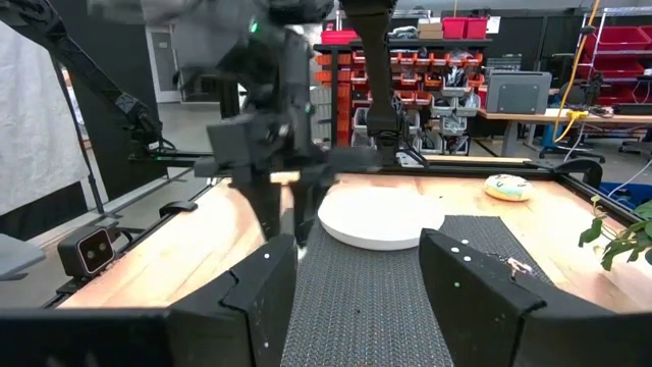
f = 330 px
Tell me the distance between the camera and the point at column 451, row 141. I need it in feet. 7.5
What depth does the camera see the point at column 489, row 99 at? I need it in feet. 7.0
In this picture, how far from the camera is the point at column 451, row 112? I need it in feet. 7.4
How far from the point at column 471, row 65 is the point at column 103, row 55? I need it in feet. 8.4
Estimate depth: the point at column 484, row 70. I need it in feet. 7.7
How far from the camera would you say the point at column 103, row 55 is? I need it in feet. 7.5
